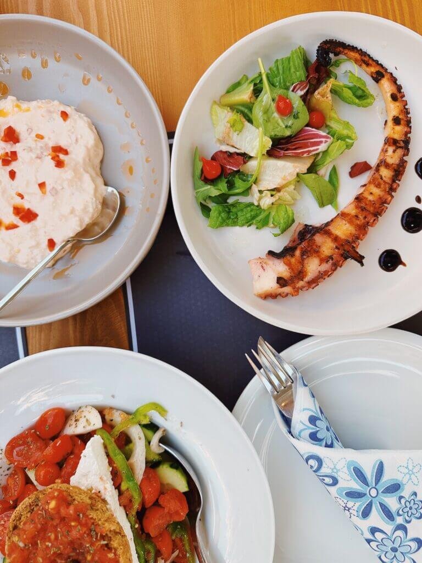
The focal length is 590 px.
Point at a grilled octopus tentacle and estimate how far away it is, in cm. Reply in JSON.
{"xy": [357, 215], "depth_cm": 44.9}
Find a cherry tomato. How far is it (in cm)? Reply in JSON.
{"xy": [25, 450], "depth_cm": 43.2}
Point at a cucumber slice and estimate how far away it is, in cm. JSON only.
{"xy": [172, 475], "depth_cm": 44.6}
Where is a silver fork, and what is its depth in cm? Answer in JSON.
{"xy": [275, 376], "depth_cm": 44.1}
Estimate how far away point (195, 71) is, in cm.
47.3
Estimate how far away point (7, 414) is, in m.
0.436
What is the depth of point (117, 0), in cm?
46.9
